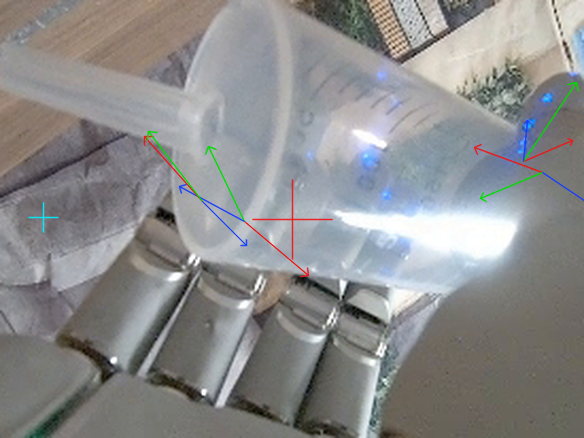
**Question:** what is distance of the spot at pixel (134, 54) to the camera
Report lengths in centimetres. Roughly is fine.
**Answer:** Looking through the camera, the spot at pixel (134, 54) is about 47 centimeters away.

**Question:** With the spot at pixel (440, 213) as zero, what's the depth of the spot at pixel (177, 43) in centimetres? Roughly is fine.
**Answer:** Relative to the camera, the spot at pixel (177, 43) is deeper than the spot at pixel (440, 213) by 44 centimeters.

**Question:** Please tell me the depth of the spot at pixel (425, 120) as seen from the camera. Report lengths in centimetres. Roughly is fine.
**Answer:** The estimated depth of the spot at pixel (425, 120) from the camera is 10 centimeters.

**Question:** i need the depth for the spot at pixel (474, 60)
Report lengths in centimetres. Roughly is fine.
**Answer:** The spot at pixel (474, 60) sits 66 centimeters from the camera.

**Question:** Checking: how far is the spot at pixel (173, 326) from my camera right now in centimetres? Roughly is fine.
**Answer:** The spot at pixel (173, 326) appears at a camera distance of 10 centimeters.

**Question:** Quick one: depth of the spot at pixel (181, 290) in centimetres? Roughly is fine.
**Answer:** Looking through the camera, the spot at pixel (181, 290) is about 11 centimeters away.

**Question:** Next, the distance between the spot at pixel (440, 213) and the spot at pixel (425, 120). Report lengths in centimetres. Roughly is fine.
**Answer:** The straight-line distance between the spot at pixel (440, 213) and the spot at pixel (425, 120) is 2 centimeters.

